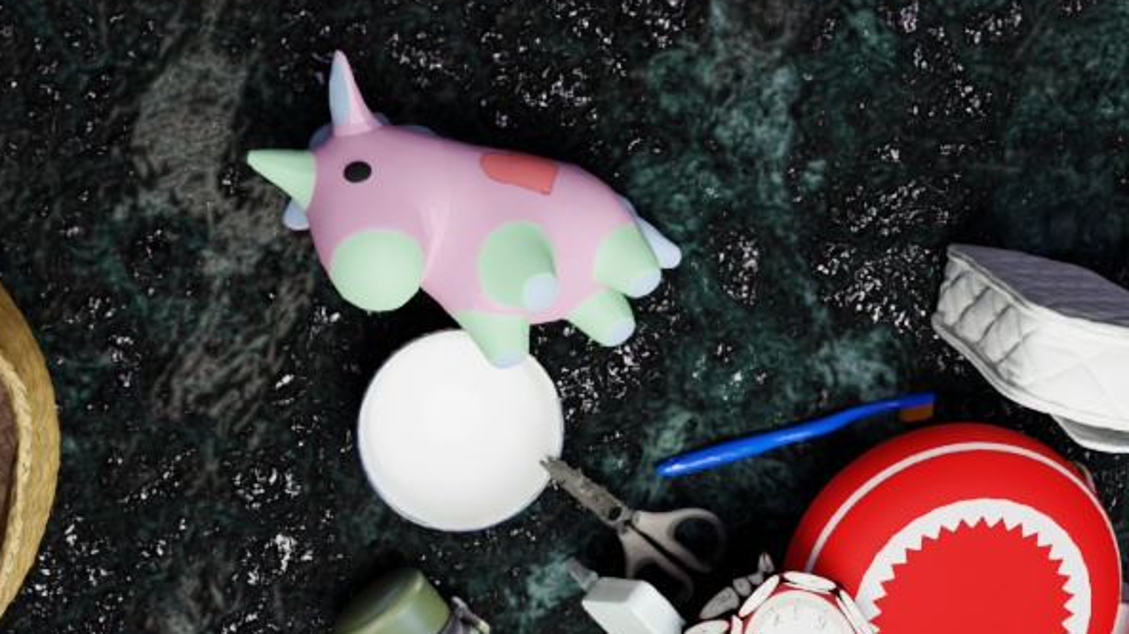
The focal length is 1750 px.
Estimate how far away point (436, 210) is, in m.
0.907
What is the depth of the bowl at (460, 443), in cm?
101.6
